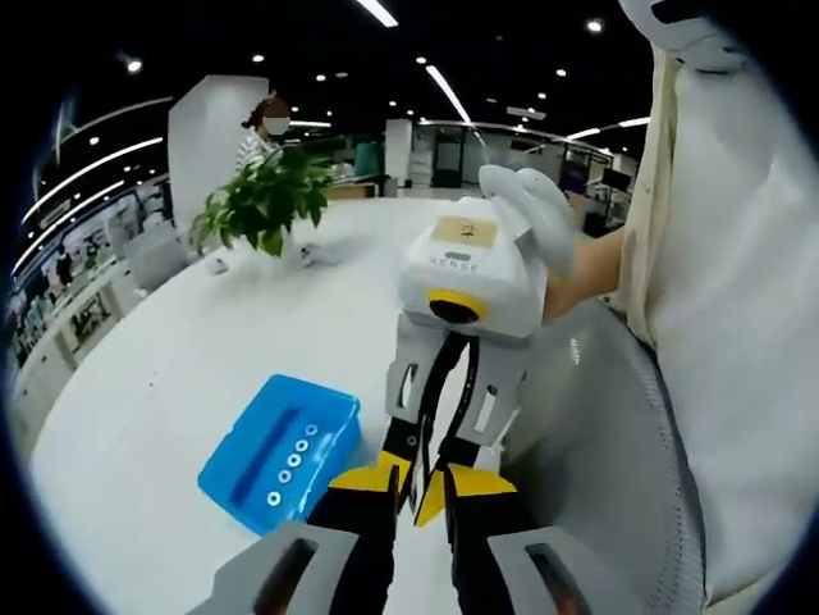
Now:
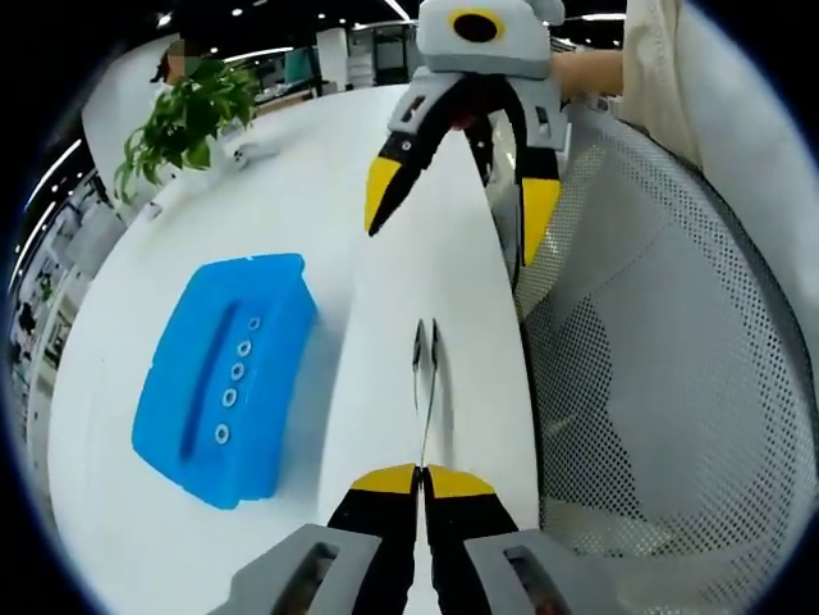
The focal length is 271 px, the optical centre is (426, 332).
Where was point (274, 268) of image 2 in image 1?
[337, 401]
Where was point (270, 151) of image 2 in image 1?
[334, 260]
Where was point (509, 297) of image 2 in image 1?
[499, 450]
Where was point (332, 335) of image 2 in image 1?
[369, 455]
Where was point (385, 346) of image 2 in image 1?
hidden
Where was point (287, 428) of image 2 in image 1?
hidden
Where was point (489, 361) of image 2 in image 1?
hidden
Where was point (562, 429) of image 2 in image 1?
hidden
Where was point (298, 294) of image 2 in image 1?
[352, 427]
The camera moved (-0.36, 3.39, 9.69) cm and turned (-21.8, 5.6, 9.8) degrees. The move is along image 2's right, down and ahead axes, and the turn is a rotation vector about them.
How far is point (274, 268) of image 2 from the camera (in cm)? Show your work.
Match in image 1: (337, 401)
Lens distortion: too large to triangulate
Depth ~ 17.5 cm
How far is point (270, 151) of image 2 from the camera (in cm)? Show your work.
Match in image 1: (334, 260)
Lens distortion: too large to triangulate
Depth ~ 44.6 cm
